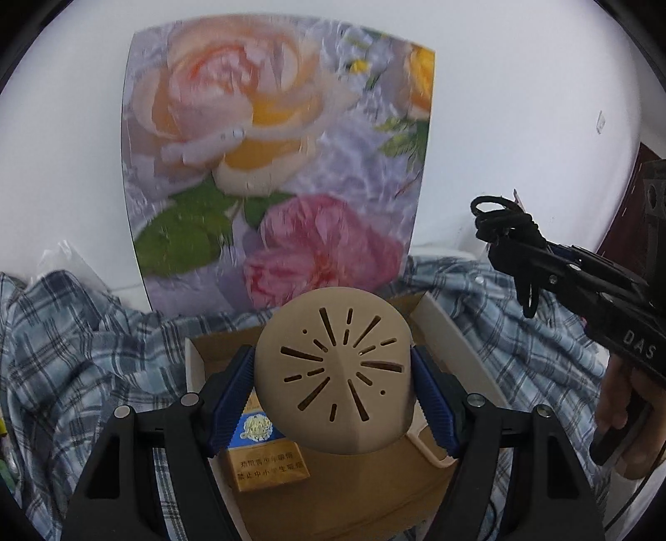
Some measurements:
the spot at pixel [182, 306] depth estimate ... 22.8 centimeters
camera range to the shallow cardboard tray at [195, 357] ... 17.3 centimeters
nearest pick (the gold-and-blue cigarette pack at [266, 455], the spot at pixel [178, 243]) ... the gold-and-blue cigarette pack at [266, 455]
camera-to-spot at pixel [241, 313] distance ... 24.8 centimeters
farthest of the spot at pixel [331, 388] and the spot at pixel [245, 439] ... the spot at pixel [245, 439]
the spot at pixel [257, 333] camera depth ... 19.8 centimeters
